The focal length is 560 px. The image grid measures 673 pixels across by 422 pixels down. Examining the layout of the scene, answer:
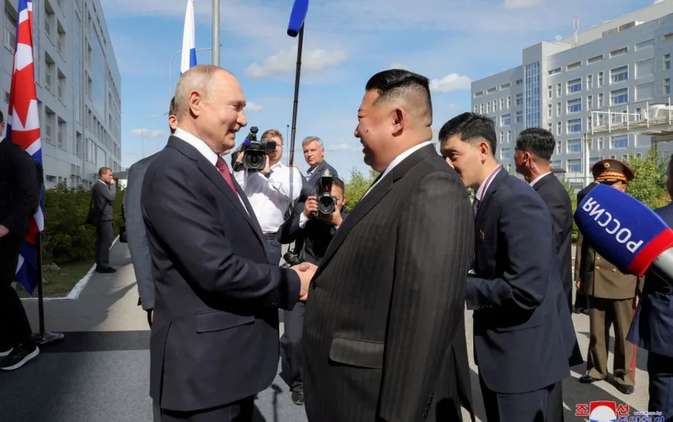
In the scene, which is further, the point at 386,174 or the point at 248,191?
the point at 248,191

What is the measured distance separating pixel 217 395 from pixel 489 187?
1.67m

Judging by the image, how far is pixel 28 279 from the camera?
6.34m

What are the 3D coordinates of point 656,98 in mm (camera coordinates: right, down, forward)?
(40413, -14191, 71062)

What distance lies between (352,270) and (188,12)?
838 centimetres

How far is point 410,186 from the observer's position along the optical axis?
6.15 ft

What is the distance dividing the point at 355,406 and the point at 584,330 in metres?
6.26

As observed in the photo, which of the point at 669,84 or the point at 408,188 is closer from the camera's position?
the point at 408,188

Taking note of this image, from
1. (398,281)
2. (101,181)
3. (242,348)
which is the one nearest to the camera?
(398,281)

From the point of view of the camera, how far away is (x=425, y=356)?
69.5 inches

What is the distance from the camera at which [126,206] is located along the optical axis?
3.80 m

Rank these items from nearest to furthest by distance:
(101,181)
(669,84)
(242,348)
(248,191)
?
(242,348) < (248,191) < (101,181) < (669,84)

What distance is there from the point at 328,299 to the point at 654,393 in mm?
2173

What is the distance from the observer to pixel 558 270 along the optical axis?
3.22m

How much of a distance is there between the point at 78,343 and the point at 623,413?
5.52 m

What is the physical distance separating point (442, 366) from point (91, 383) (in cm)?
415

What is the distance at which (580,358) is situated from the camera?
11.7 ft

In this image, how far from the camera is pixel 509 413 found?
9.11 ft

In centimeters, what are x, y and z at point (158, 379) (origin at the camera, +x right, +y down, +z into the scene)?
(-73, 69, 231)

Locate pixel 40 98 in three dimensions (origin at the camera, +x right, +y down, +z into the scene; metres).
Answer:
(-14.64, -5.53, 27.84)

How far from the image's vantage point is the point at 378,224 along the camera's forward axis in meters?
1.91

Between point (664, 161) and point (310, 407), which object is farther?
point (664, 161)

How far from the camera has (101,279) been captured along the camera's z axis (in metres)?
11.2
